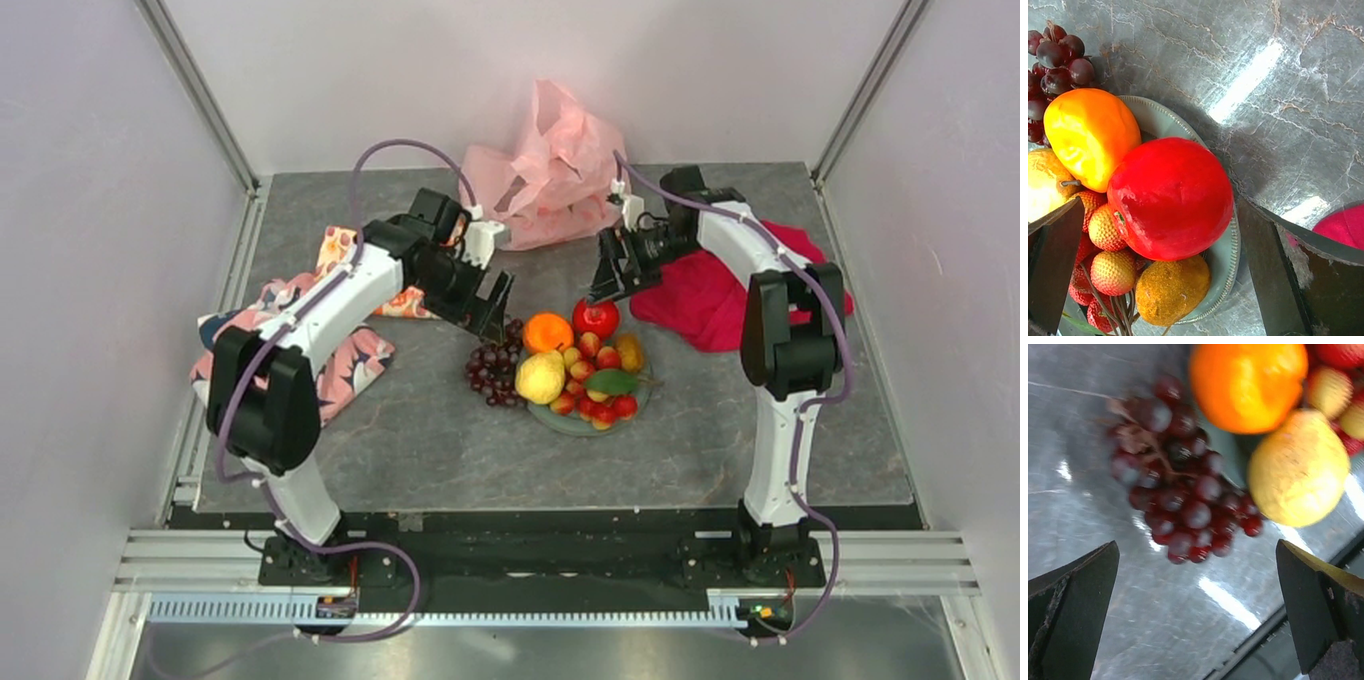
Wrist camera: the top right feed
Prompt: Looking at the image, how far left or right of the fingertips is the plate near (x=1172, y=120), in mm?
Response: That's 9 millimetres right.

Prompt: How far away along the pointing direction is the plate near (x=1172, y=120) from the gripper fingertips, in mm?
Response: That'd be 81 millimetres.

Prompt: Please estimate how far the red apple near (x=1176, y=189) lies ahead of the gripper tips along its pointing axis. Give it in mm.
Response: 8 millimetres forward.

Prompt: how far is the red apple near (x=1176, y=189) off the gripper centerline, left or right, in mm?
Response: Something like 9 millimetres right.

